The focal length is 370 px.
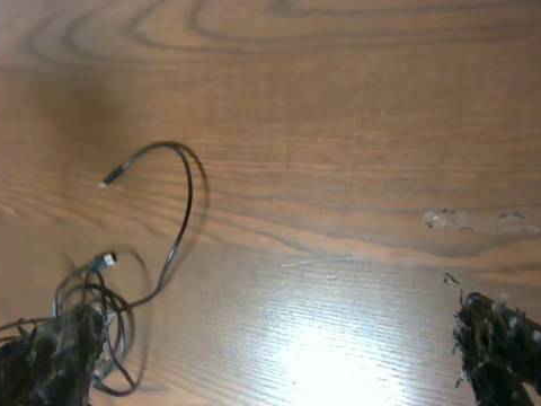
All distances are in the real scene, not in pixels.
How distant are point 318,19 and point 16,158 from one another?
47.6 centimetres

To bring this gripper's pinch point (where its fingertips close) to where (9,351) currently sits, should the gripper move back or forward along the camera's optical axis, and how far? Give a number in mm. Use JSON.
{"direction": "back", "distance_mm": 30}

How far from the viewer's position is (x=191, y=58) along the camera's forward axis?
16.01 inches

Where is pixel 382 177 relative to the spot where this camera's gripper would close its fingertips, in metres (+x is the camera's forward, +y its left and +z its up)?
(0.232, -0.101, 0.057)

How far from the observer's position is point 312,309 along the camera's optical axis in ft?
1.167

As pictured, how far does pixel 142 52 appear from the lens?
0.435m

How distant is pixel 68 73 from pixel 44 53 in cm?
6.0

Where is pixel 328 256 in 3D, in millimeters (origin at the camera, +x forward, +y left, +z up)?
(348, -55, -51)

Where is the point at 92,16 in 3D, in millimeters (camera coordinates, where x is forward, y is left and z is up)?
(467, 229, 241)

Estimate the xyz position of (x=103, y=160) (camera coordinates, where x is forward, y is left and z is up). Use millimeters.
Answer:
(465, 214, 54)

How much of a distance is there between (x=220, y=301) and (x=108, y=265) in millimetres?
168

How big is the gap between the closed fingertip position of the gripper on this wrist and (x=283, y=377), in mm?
310

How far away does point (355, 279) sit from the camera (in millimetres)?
339

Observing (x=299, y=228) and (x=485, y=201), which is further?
(x=299, y=228)

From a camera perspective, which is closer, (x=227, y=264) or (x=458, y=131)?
(x=458, y=131)

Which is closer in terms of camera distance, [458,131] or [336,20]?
[458,131]

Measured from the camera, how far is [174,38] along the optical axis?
0.416 metres

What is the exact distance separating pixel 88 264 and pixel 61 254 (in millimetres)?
54

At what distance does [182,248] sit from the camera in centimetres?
41.8

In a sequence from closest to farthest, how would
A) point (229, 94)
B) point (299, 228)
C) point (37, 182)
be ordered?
point (299, 228) < point (229, 94) < point (37, 182)

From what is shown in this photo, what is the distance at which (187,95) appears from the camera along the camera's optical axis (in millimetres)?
410

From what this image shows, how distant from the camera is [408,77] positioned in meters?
0.316

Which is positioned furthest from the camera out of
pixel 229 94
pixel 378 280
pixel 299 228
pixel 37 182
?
pixel 37 182

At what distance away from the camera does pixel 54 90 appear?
500 mm

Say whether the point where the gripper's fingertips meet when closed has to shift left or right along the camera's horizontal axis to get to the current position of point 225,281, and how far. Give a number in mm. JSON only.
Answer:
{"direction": "left", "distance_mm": 47}

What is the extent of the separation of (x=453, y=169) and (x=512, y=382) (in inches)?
9.78

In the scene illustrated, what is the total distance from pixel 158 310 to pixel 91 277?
114 millimetres
